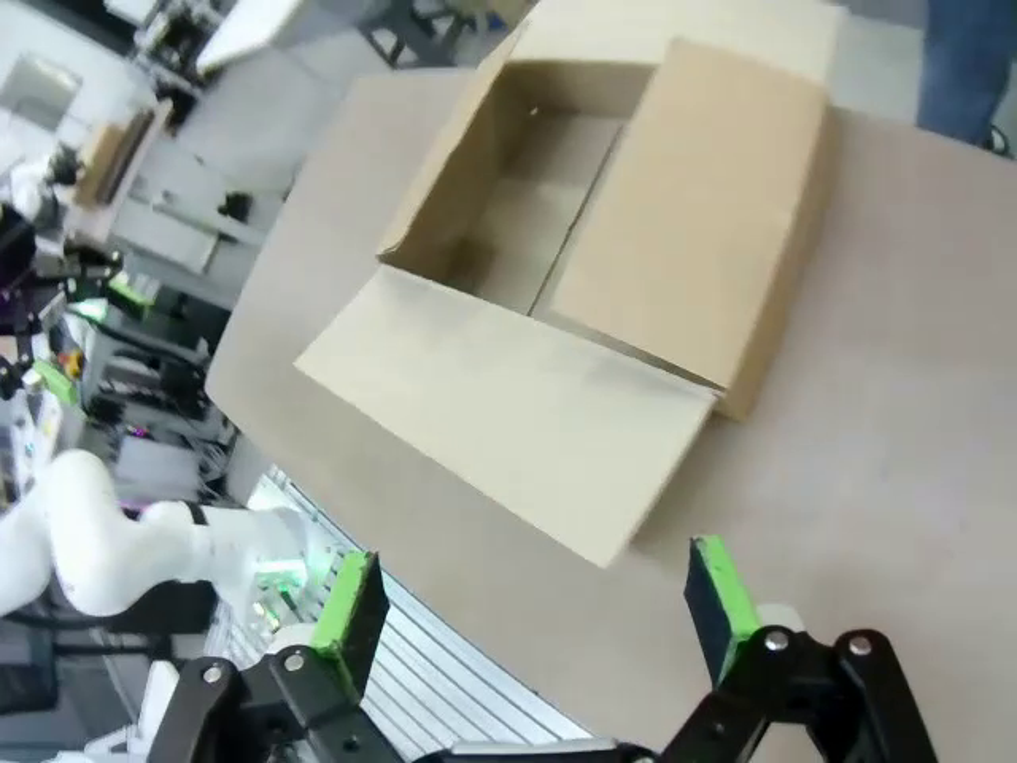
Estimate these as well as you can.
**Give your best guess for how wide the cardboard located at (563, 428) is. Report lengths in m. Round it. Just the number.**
0.13

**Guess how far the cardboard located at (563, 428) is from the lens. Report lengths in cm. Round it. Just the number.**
37

